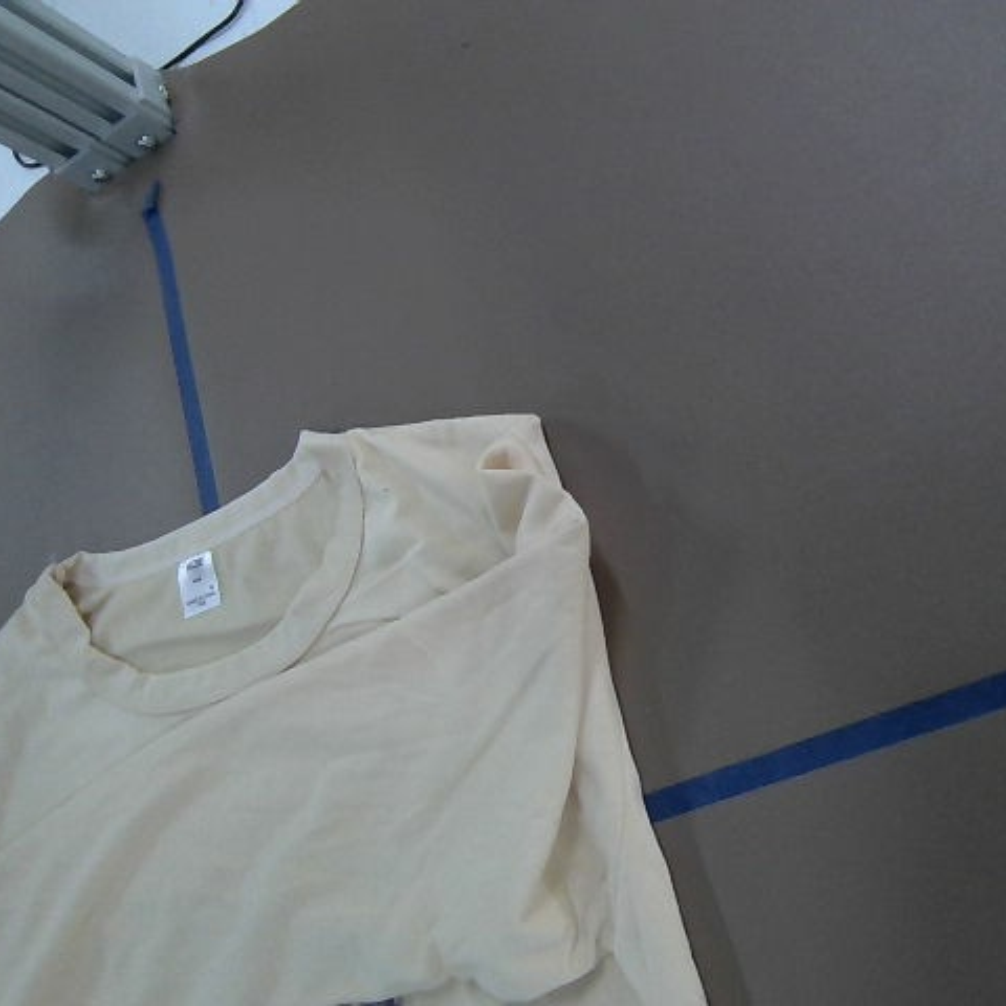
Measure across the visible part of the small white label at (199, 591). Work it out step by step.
True size: about 2.4 cm
Endpoints: (193, 558), (203, 610)
Size in pixels = sqrt((203 - 193)^2 + (610 - 558)^2) = 53 px
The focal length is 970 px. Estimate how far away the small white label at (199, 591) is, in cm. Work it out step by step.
Distance = focal length * true size / size in pixels = 970 * 2.4 / 53 = 43.9 cm
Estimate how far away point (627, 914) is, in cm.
30.9
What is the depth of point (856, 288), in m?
0.328
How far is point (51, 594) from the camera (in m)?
0.454
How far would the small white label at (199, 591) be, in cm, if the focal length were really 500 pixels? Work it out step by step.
Distance = focal length * true size / size in pixels = 500 * 2.4 / 53 = 22.6 cm
